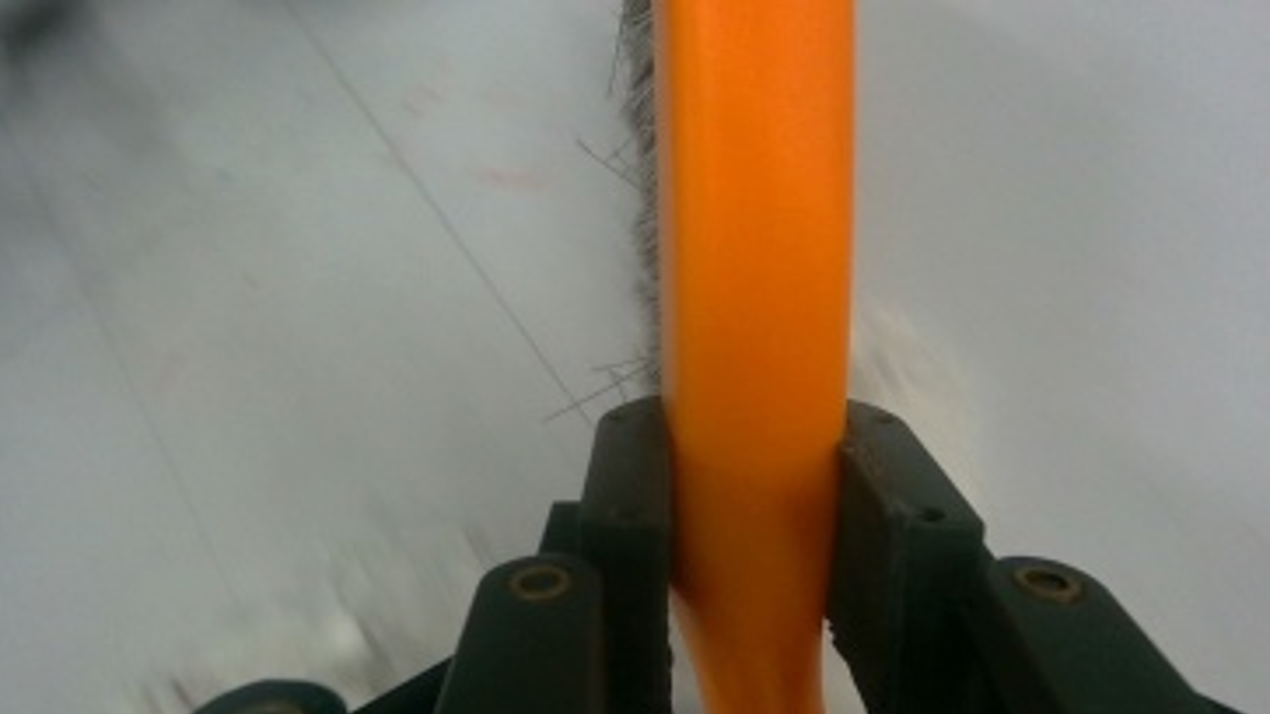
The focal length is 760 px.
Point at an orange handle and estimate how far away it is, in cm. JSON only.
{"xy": [753, 57], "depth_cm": 8.4}
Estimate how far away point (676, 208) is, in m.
0.090
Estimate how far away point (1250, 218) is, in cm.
14.9
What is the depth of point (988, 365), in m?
0.152
